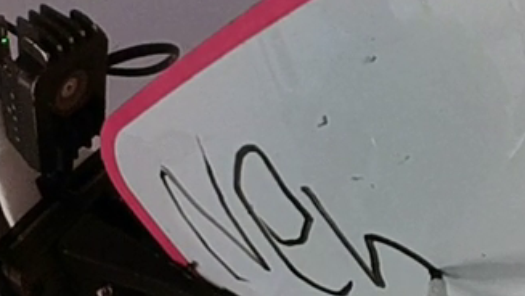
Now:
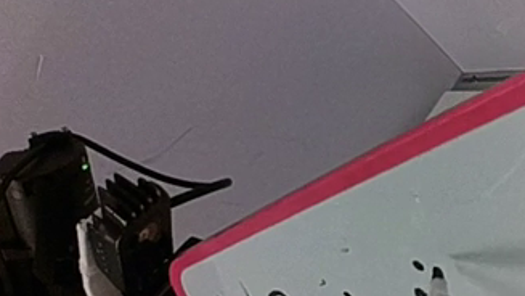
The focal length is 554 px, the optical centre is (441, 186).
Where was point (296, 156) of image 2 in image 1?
hidden
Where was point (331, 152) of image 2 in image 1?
hidden
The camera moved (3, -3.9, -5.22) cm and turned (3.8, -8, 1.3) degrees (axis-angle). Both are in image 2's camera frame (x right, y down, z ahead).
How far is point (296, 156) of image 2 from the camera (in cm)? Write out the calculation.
Same point in image 1: hidden, so can't triangulate
Depth: about 74.0 cm
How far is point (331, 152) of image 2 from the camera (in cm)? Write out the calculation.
Same point in image 1: hidden, so can't triangulate
Depth: about 76.9 cm
